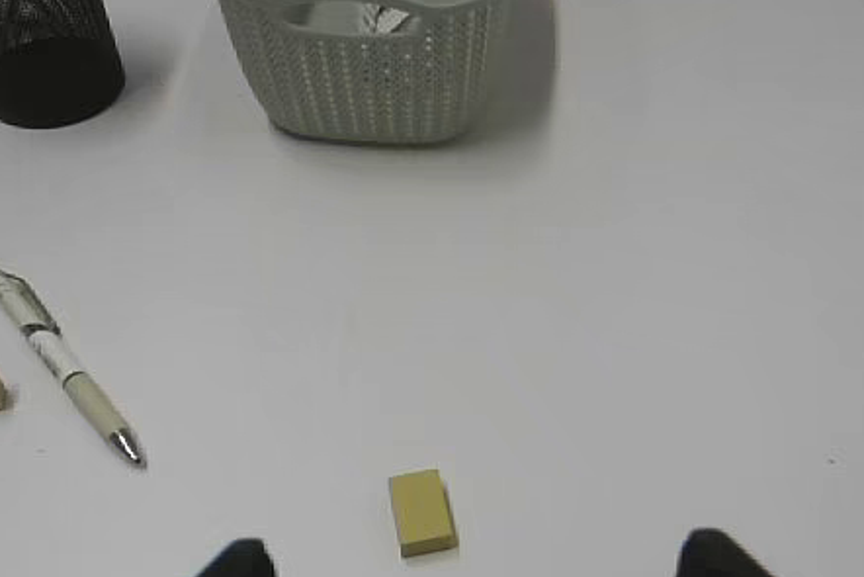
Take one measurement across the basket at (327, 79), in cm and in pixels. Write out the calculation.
Physical size ~ 13.3 cm
Edge pixels: (239, 60), (499, 60)
Size in pixels = 499 - 239 = 260 px
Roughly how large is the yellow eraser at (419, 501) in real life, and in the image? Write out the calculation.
Physical size ~ 3.3 cm
Edge pixels: (414, 472), (430, 553)
Size in pixels = sqrt((430 - 414)**2 + (553 - 472)**2) = 83 px
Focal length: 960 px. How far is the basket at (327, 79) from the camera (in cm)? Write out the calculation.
Distance = focal length * physical size / size in pixels = 960 * 13.3 / 260 = 49.1 cm
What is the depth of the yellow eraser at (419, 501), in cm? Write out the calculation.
Distance = focal length * physical size / size in pixels = 960 * 3.3 / 83 = 38.2 cm
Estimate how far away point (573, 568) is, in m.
0.37
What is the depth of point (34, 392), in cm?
42.0
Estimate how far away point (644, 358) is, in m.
0.44
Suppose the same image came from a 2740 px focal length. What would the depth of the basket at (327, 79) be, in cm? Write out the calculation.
Distance = focal length * physical size / size in pixels = 2740 * 13.3 / 260 = 140.2 cm
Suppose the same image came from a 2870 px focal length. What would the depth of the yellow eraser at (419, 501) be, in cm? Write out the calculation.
Distance = focal length * physical size / size in pixels = 2870 * 3.3 / 83 = 114.1 cm
